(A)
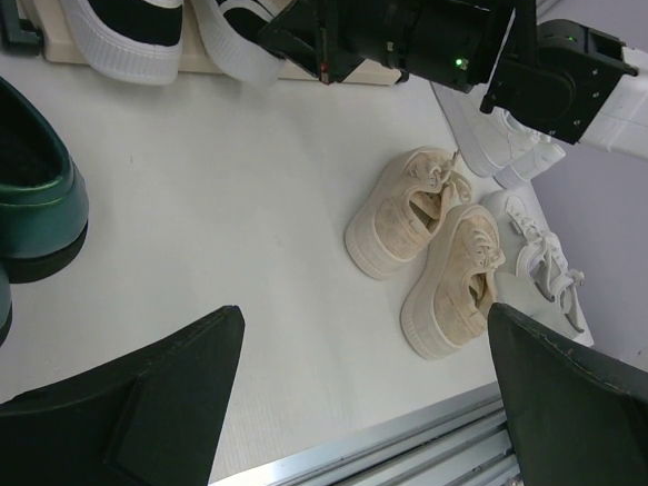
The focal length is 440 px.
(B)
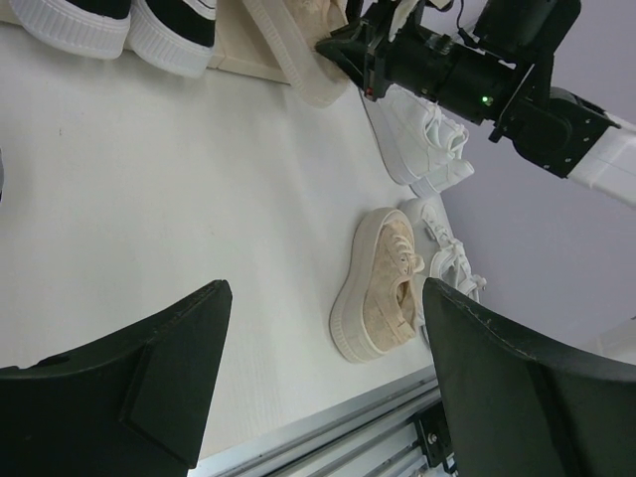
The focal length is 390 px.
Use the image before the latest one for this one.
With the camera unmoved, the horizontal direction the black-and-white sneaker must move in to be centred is right.
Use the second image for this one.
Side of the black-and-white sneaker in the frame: left.
